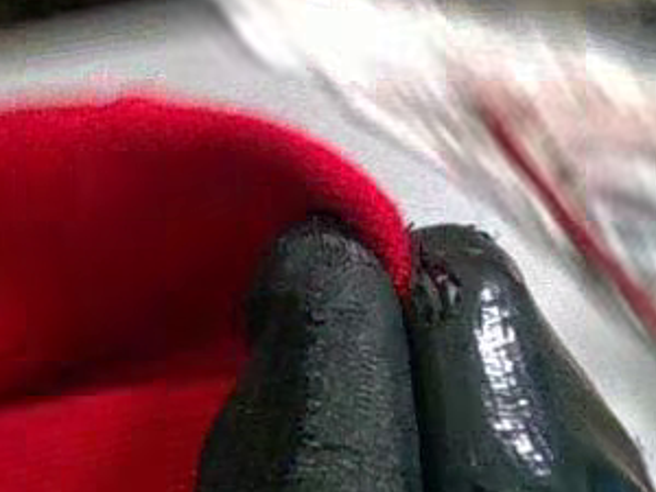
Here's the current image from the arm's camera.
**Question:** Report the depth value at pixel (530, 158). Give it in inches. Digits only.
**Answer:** 21.2

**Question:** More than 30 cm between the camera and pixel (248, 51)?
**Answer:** Yes.

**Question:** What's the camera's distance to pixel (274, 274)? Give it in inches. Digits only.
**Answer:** 3.1

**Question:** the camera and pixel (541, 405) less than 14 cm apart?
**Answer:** Yes.

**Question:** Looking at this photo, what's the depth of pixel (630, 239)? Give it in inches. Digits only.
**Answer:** 16.5

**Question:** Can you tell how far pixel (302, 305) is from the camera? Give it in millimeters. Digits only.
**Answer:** 71

